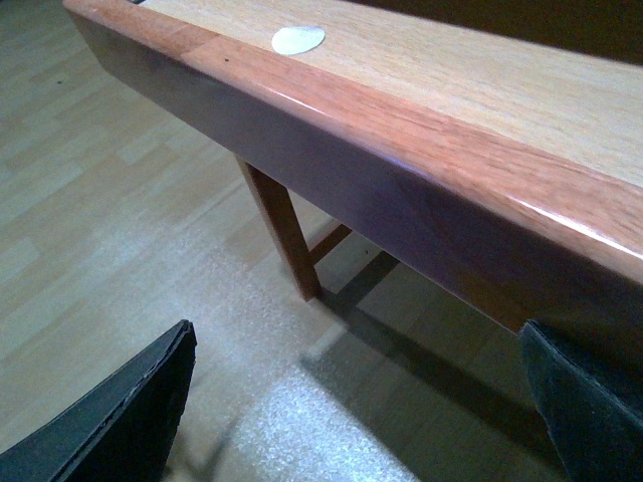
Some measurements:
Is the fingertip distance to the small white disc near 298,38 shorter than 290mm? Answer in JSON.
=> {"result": true}
